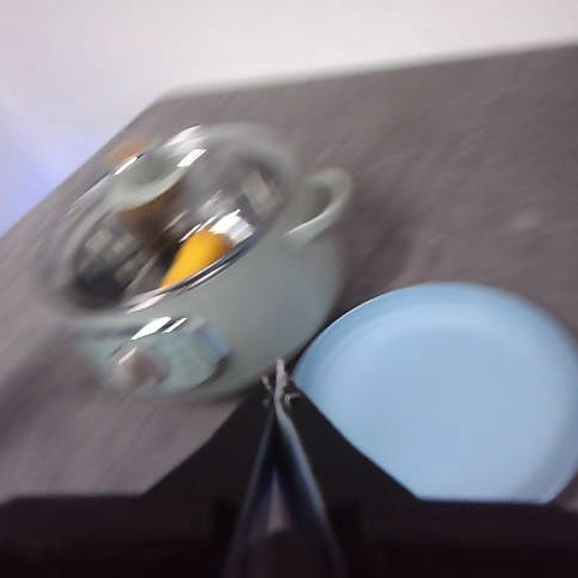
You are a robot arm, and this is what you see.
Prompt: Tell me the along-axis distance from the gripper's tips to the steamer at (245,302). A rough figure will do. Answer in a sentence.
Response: The remaining forward travel before the fingers are even with the steamer at (245,302) is 24 cm.

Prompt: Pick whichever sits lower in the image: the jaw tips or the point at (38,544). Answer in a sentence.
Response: The point at (38,544) is lower in the image.

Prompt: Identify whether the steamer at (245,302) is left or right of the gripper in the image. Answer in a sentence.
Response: For alignment with the steamer at (245,302), the direction of travel is left.

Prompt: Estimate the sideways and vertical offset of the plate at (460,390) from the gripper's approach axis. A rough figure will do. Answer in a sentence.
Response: To center the plate at (460,390) on the tool axis, the gripper moves 13 cm right and 13 cm down.

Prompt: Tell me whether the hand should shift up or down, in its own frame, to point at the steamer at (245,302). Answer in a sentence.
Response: For pointing at the steamer at (245,302), the required vertical shift in the gripper's frame is down.

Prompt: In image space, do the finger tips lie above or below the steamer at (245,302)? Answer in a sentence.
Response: In the image, the finger tips are below the steamer at (245,302).

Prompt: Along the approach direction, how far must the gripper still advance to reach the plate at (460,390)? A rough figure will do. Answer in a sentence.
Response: In the gripper's forward direction, the gap from the tips to the plate at (460,390) measures 21 cm.

